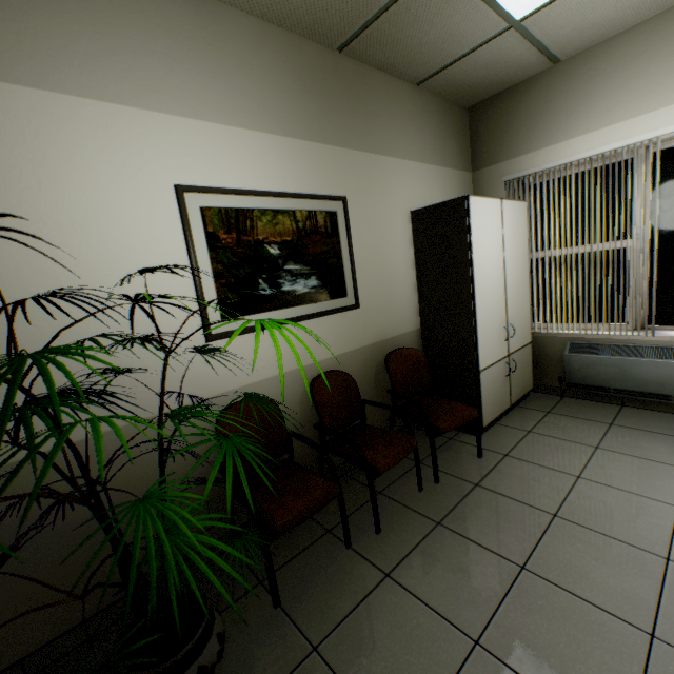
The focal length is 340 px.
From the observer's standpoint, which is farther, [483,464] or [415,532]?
[483,464]

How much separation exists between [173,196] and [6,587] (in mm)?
2013

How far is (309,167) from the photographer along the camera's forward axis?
246 cm

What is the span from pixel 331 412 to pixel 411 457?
96cm

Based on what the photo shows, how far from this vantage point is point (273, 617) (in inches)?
66.2

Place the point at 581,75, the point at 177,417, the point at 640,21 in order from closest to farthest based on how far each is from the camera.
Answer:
the point at 177,417 → the point at 640,21 → the point at 581,75

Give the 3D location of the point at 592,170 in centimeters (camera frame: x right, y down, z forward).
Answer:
(236, -154, 311)

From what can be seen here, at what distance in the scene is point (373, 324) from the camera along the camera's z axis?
2.98m

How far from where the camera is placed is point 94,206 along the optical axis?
1646 millimetres

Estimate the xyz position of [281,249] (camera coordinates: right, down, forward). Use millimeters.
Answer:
(-382, -607, 2328)

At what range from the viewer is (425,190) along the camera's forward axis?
3393mm

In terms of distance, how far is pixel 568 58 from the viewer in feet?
10.2

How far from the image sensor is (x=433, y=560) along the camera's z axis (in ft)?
6.17

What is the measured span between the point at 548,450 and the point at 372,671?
2148 mm

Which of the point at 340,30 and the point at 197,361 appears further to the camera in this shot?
the point at 340,30

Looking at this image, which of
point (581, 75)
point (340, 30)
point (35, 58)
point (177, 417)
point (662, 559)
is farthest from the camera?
point (581, 75)

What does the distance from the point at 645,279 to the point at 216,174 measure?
12.5 ft

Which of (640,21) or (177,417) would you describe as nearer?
(177,417)

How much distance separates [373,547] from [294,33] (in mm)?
3405

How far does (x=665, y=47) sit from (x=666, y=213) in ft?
4.16

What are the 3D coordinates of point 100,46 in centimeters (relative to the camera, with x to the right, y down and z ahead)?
(-115, -141, 163)

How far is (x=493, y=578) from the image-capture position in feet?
5.67

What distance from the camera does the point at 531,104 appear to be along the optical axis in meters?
3.38
